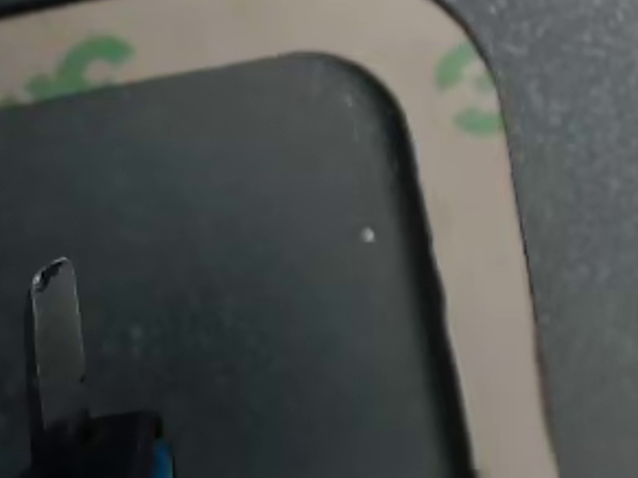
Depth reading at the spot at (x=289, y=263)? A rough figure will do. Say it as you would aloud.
seven inches

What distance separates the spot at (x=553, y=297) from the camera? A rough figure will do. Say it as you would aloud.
seven inches

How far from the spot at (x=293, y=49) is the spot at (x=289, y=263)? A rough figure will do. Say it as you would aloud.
one inch

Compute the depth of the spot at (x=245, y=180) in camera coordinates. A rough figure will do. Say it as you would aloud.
seven inches

